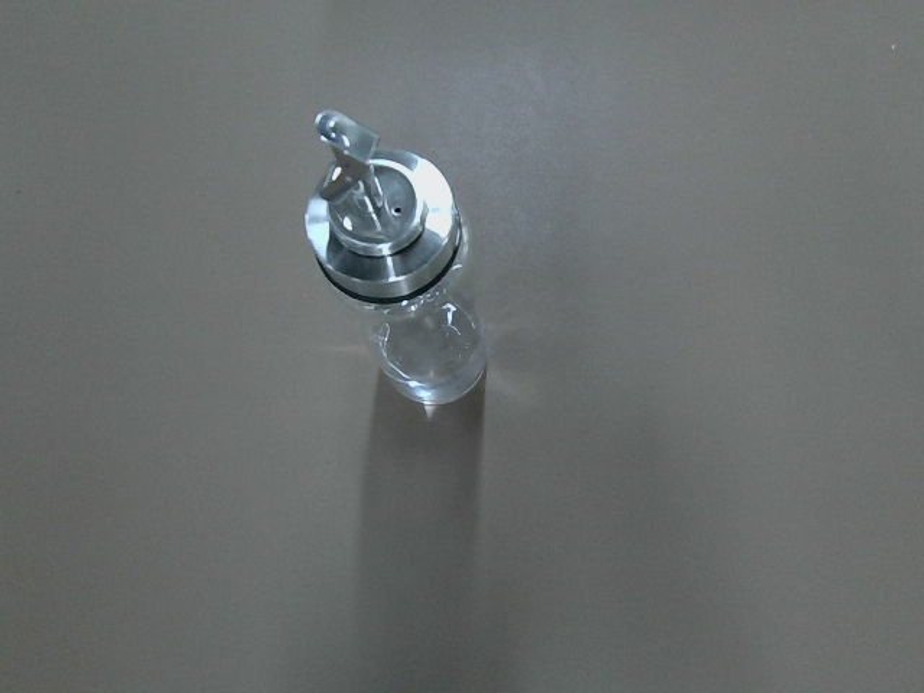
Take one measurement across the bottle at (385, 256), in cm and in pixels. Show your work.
Actual span ≈ 5.1 cm
Edges: (330, 280), (464, 224)
Apparent span = √((464 - 330)² + (280 - 224)²) = 145 px
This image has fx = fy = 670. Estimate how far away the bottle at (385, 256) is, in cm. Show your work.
Distance = focal length · actual span / apparent span = 670 · 5.1 / 145 = 23.6 cm
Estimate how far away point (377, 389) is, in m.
0.380
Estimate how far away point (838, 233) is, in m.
0.392
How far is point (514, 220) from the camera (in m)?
0.404
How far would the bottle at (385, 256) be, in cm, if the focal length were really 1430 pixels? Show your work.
Distance = focal length · actual span / apparent span = 1430 · 5.1 / 145 = 50.3 cm
